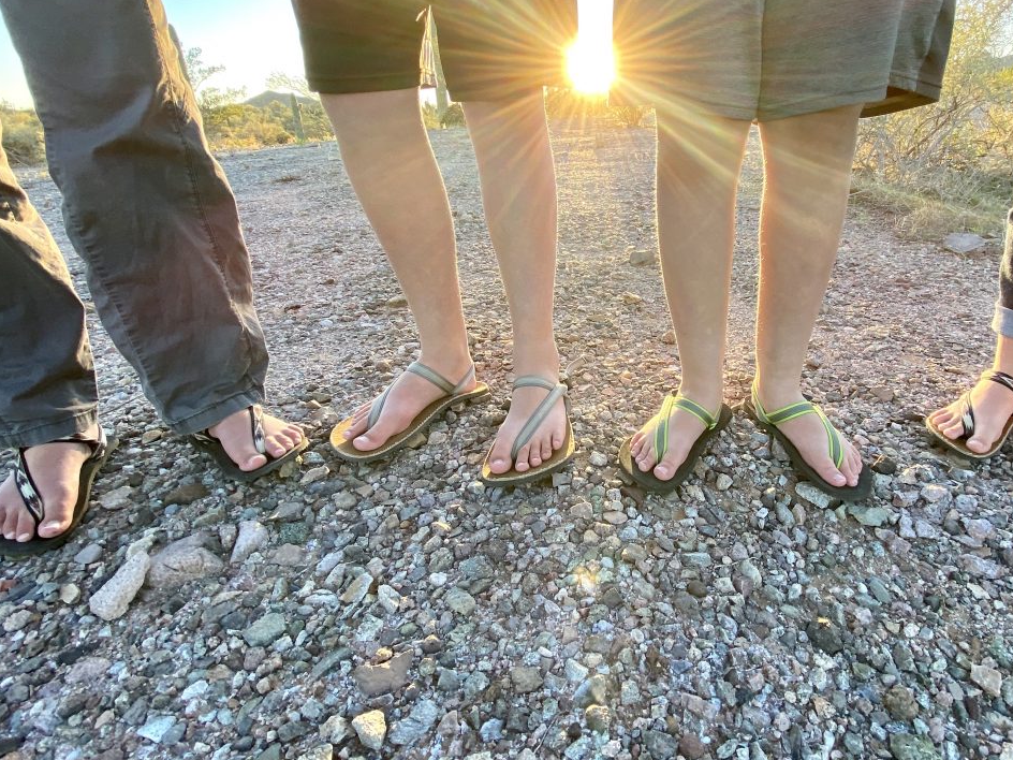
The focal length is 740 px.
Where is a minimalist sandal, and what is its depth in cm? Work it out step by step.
Pixel: (416, 422)
Endpoints: (337, 453), (485, 383)
Apparent size = √((485 - 337)² + (453 - 383)²) = 164 px
Real size ≈ 21.3 cm
Distance = focal length × real size / apparent size = 740 × 21.3 / 164 = 96.1 cm
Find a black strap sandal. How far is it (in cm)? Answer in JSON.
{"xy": [40, 505], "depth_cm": 81.0}
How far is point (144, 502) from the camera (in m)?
0.861
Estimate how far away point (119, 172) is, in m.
0.762
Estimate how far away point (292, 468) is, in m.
0.903
